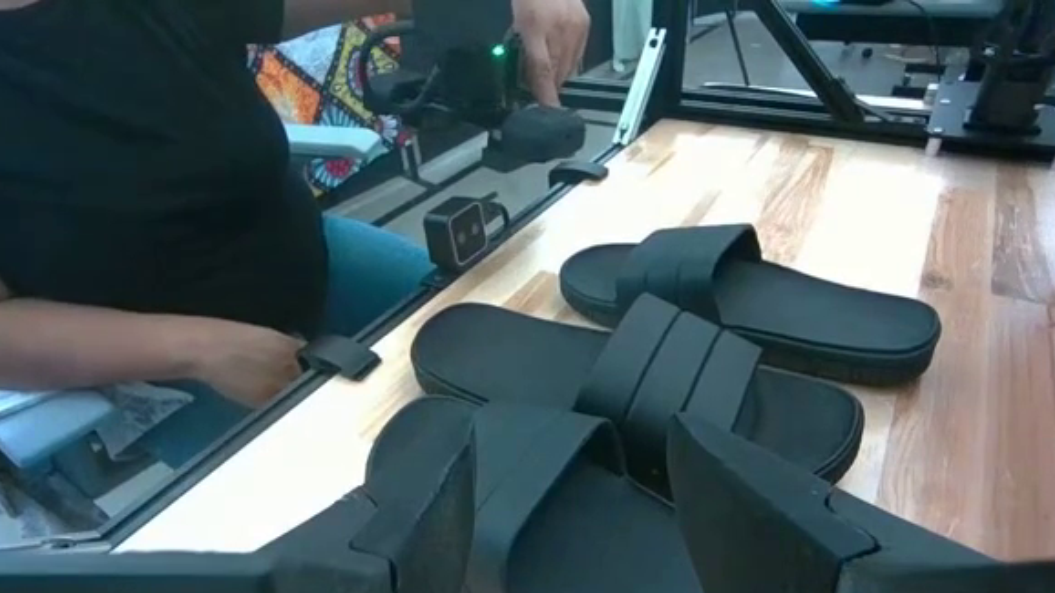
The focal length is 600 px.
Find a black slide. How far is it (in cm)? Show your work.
Location: (835, 331)
Edge pixels: (579, 252), (937, 337)
Size in the image = sqrt((937 - 579)**2 + (337 - 252)**2) = 368 px
True size ~ 23.6 cm
Distance = focal length * true size / size in the image = 600 * 23.6 / 368 = 38.5 cm
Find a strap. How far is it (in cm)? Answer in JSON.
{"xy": [672, 263], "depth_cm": 38.0}
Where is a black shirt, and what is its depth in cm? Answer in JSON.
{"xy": [121, 192], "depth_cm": 45.7}
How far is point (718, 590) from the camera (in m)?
0.09
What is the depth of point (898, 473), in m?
0.30
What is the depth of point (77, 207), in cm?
44.3
